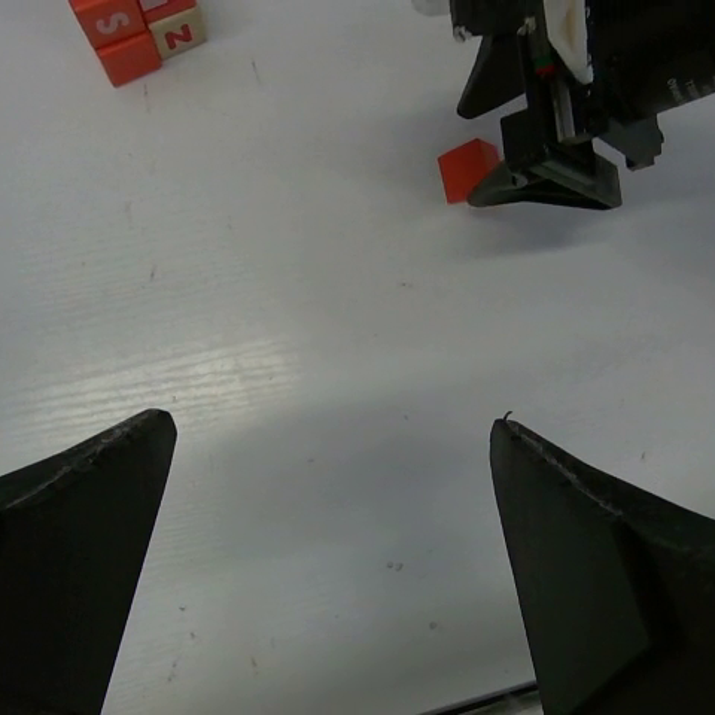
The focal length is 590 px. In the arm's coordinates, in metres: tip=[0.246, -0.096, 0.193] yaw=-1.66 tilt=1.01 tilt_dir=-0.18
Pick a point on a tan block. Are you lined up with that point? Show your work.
Tan block: at (178, 33)
Where the gripper would land if it went straight down: (296, 431)
Offset right in the image: about -0.071 m
Offset up in the image: about 0.217 m
Image right, in the arm's axes = (cos(yaw), sin(yaw)) = (cos(-1.66), sin(-1.66)) = (-0.089, -0.996)
Image up, in the arm's axes = (-sin(yaw), cos(yaw)) = (0.996, -0.089)
Move = offset right * image right + offset up * image up = -0.071 * (-0.089, -0.996) + 0.217 * (0.996, -0.089) = (0.222, 0.051) m
Target = tip + move = (0.246, -0.096) + (0.222, 0.051) = (0.468, -0.045) m
Length of the move = sqrt(0.222^2 + 0.051^2) = 0.228 m
Lined up (within 0.02 m)? 0.228 >= 0.02, so no
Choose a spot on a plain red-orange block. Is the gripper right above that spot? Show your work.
Plain red-orange block: at (465, 164)
Where the gripper would land if it went straight down: (296, 431)
Offset right in the image: about 0.094 m
Offset up in the image: about 0.156 m
Image right, in the arm's axes = (cos(yaw), sin(yaw)) = (cos(-1.66), sin(-1.66)) = (-0.089, -0.996)
Image up, in the arm's axes = (-sin(yaw), cos(yaw)) = (0.996, -0.089)
Move = offset right * image right + offset up * image up = 0.094 * (-0.089, -0.996) + 0.156 * (0.996, -0.089) = (0.147, -0.108) m
Target = tip + move = (0.246, -0.096) + (0.147, -0.108) = (0.393, -0.204) m
Length of the move = sqrt(0.147^2 + (-0.108)^2) = 0.182 m
Lined up (within 0.02 m)? 0.182 >= 0.02, so no
